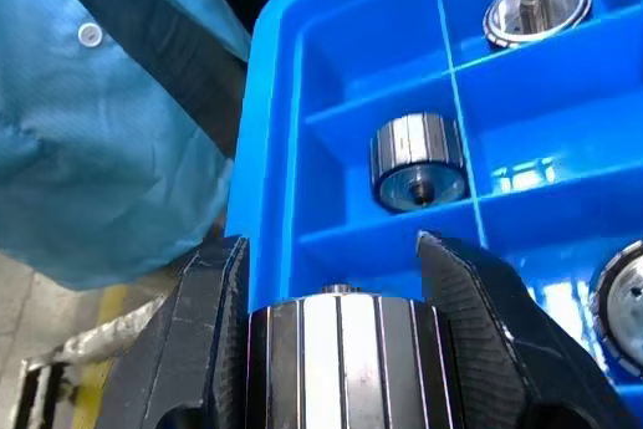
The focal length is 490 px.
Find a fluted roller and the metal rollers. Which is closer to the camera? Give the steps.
Fluted roller: pixel (417, 162), depth ≈ 15.4 cm
Metal rollers: pixel (348, 372), depth ≈ 7.0 cm
Depths: 7.0 < 15.4
Closer to the camera: metal rollers
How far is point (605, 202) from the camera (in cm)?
12.8
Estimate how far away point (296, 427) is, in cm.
7.0
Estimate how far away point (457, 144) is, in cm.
15.7
